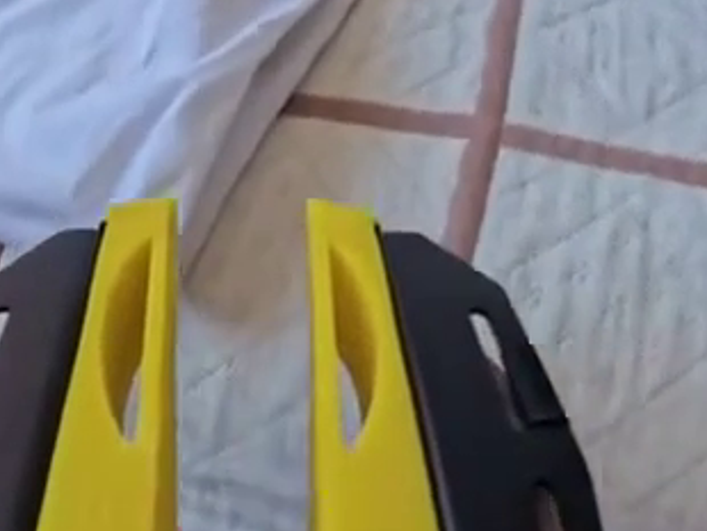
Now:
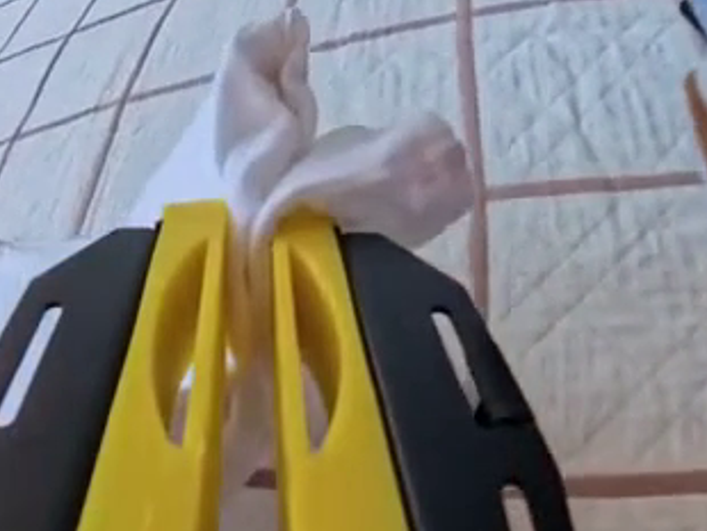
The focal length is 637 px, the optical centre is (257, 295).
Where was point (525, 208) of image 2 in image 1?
out of view
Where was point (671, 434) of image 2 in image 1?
out of view
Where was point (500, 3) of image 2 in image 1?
out of view
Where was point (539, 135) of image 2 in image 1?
out of view
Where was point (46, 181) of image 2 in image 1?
out of view
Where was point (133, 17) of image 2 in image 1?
out of view
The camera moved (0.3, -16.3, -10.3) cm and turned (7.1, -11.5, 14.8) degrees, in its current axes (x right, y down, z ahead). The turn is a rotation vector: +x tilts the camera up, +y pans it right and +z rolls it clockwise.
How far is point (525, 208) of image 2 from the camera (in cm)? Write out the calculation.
Same point in image 1: out of view, so can't triangulate
Depth by eye ≈ 38.1 cm
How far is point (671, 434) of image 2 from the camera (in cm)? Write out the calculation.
Same point in image 1: out of view, so can't triangulate
Depth by eye ≈ 27.8 cm
